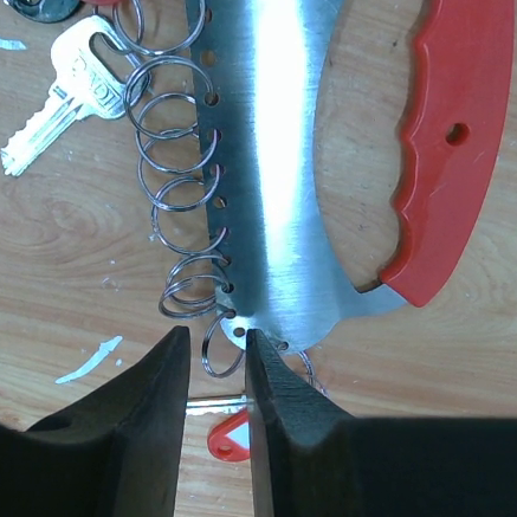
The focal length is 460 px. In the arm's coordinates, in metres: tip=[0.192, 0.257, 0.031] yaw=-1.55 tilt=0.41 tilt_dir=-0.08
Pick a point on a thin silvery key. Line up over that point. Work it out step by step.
Thin silvery key: at (86, 90)
Spot straight below the gripper: (216, 316)
Error right in the picture ≈ -0.035 m
Error up in the picture ≈ 0.075 m
Picture right, in the arm's axes = (cos(yaw), sin(yaw)) = (cos(-1.55), sin(-1.55)) = (0.021, -1.000)
Picture up, in the arm's axes = (-sin(yaw), cos(yaw)) = (1.000, 0.021)
Move = error right × picture right + error up × picture up = -0.035 × (0.021, -1.000) + 0.075 × (1.000, 0.021) = (0.074, 0.037) m
Goal = tip + move = (0.192, 0.257) + (0.074, 0.037) = (0.266, 0.294) m
Length of the move = √(0.074² + 0.037²) = 0.083 m
Lined up before moving (within 0.02 m)? 0.083 ≥ 0.02, so no
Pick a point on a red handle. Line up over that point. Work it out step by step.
Red handle: at (451, 134)
Spot straight below the gripper: (216, 316)
Error right in the picture ≈ 0.070 m
Error up in the picture ≈ 0.063 m
Picture right, in the arm's axes = (cos(yaw), sin(yaw)) = (cos(-1.55), sin(-1.55)) = (0.021, -1.000)
Picture up, in the arm's axes = (-sin(yaw), cos(yaw)) = (1.000, 0.021)
Move = error right × picture right + error up × picture up = 0.070 × (0.021, -1.000) + 0.063 × (1.000, 0.021) = (0.064, -0.069) m
Goal = tip + move = (0.192, 0.257) + (0.064, -0.069) = (0.256, 0.188) m
Length of the move = √(0.064² + (-0.069)²) = 0.094 m
Lined up before moving (within 0.02 m)? 0.094 ≥ 0.02, so no
